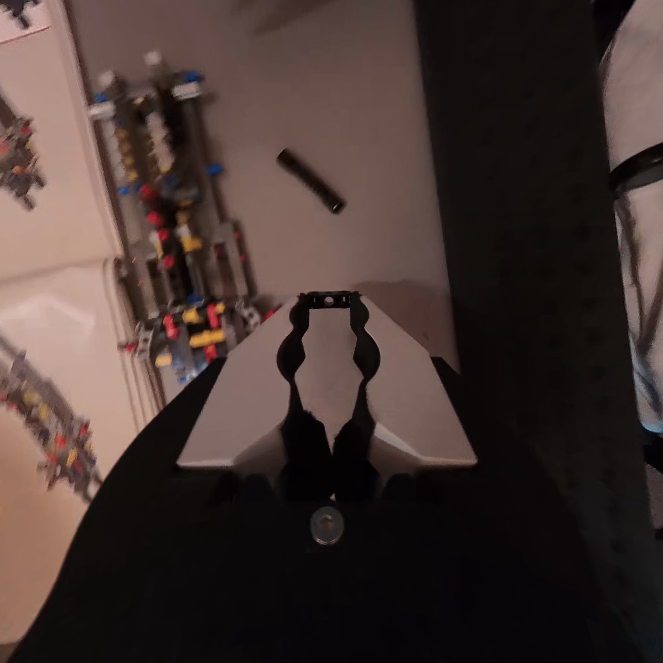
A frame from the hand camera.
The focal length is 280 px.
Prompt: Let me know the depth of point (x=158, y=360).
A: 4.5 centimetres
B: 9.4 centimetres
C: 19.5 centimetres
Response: C

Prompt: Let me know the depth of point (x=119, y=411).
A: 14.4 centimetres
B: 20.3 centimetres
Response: B

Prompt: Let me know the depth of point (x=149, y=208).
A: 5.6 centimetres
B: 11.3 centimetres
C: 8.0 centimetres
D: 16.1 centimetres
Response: D

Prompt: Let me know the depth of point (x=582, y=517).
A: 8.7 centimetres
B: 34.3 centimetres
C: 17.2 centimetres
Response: C

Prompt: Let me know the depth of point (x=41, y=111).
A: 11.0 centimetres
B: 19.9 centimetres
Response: B

